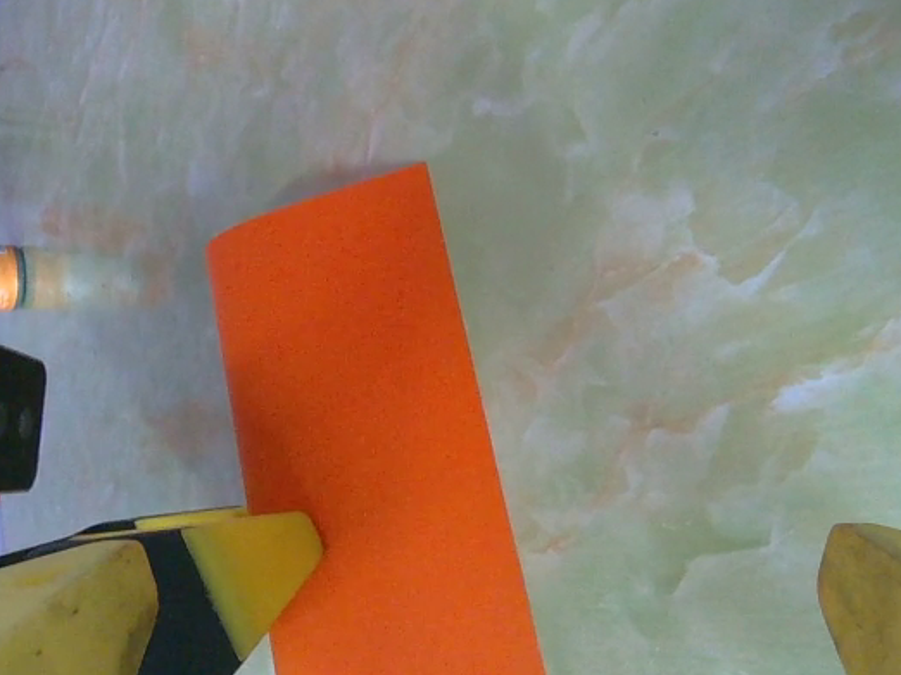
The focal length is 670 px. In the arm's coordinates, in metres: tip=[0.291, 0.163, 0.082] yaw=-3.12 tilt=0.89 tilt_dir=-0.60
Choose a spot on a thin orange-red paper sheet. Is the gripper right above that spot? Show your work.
Thin orange-red paper sheet: pixel (354, 392)
Going straight down, the gripper lands at: (717, 478)
Gap right in the image ~ -0.109 m
Gap up in the image ~ 0.014 m
Image right, in the arm's axes = (cos(yaw), sin(yaw)) = (cos(-3.12), sin(-3.12)) = (-1.000, -0.022)
Image up, in the arm's axes = (-sin(yaw), cos(yaw)) = (0.022, -1.000)
Move = gap right * image right + gap up * image up = -0.109 * (-1.000, -0.022) + 0.014 * (0.022, -1.000) = (0.109, -0.012) m
New position = tip + move = (0.291, 0.163) + (0.109, -0.012) = (0.400, 0.151) m
Length of the move = sqrt(0.109**2 + (-0.012)**2) = 0.110 m
Lined up (within 0.02 m)? 0.110 >= 0.02, so no
